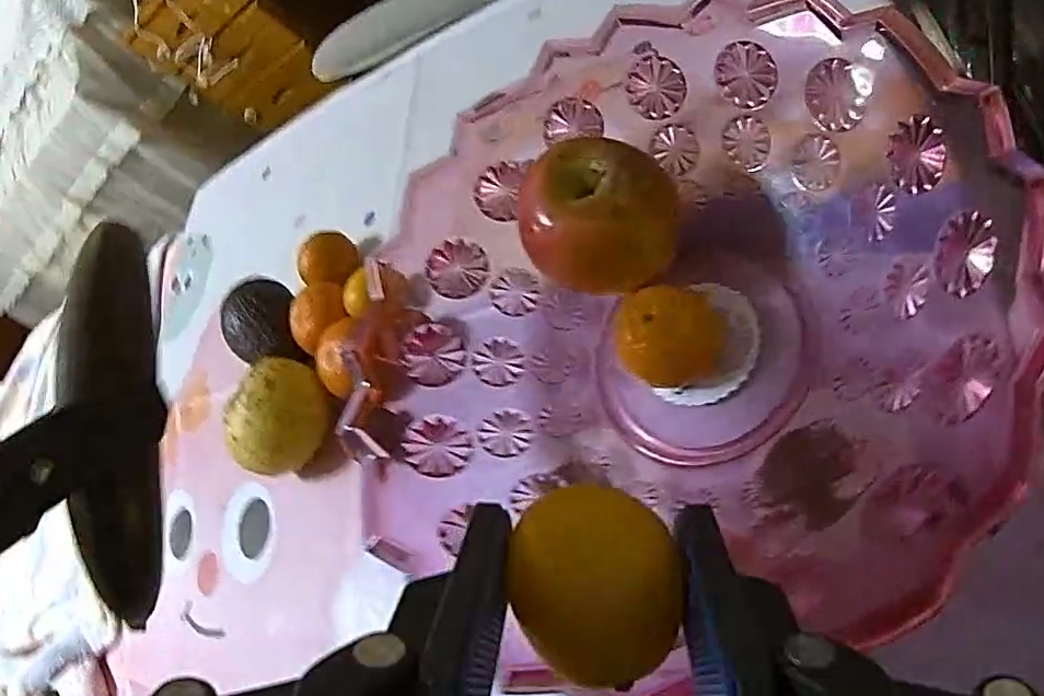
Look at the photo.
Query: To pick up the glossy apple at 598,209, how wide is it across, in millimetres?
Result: 62 mm
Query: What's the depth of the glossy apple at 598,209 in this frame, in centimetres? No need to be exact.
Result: 24 cm
